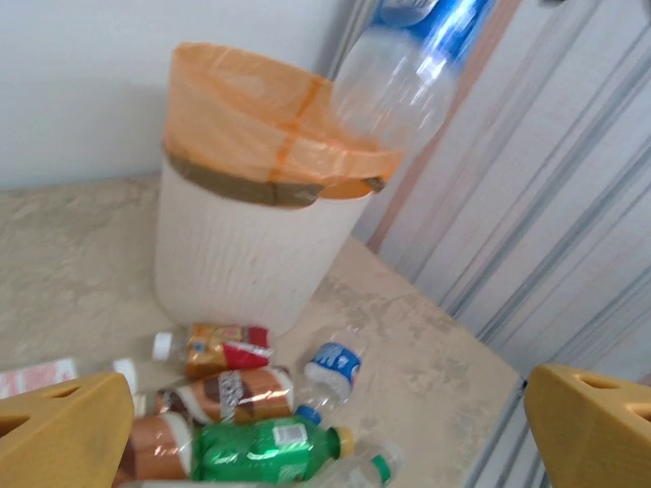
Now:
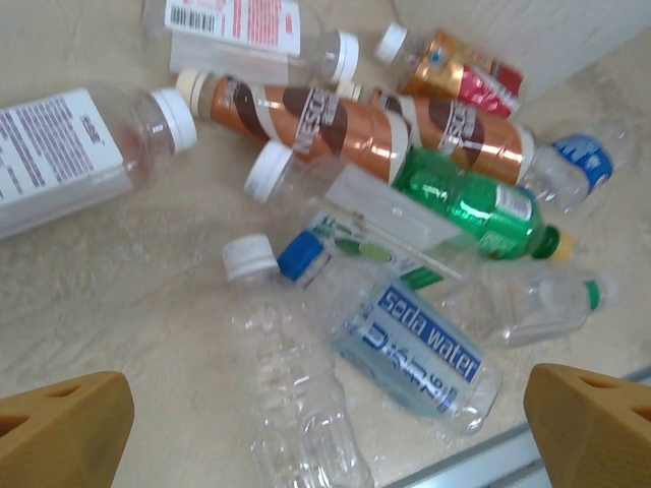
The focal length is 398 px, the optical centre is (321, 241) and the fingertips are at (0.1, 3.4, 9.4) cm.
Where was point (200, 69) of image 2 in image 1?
out of view
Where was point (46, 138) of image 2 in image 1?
out of view
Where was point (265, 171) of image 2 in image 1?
out of view
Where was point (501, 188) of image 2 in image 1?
[277, 427]
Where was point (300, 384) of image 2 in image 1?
out of view
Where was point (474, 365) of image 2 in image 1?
out of view
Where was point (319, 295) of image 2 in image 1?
out of view
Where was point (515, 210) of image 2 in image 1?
[292, 440]
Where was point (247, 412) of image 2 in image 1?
out of view
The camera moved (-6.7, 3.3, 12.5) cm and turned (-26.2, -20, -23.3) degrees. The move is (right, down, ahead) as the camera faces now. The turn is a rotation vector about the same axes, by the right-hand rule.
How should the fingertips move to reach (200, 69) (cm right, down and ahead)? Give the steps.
Match in image 1: out of view, so can't triangulate
Estimated depth ≈ 27.6 cm
Right of the camera = (x - centre x) * depth / focal length = (200 - 321) * 27.6 / 398 = -8.4 cm
Down from the camera = (y - centre y) * depth / focal length = (69 - 241) * 27.6 / 398 = -11.9 cm
Offset = (right, down, depth) - fingertips = (-8.4, -11.9, 27.6) - (0.1, 3.4, 9.4) = (-8.5, -15.3, 18.2) cm
Between the fingers? no
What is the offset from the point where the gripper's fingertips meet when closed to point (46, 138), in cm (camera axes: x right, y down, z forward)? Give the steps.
Match in image 1: out of view, so can't triangulate
Estimated depth ≈ 21.7 cm
Right of the camera ≈ -15.2 cm
Down from the camera ≈ -5.7 cm
Offset = (right, down, depth) - fingertips = (-15.2, -5.7, 21.7) - (0.1, 3.4, 9.4) = (-15.3, -9.1, 12.3) cm
Between the fingers? no
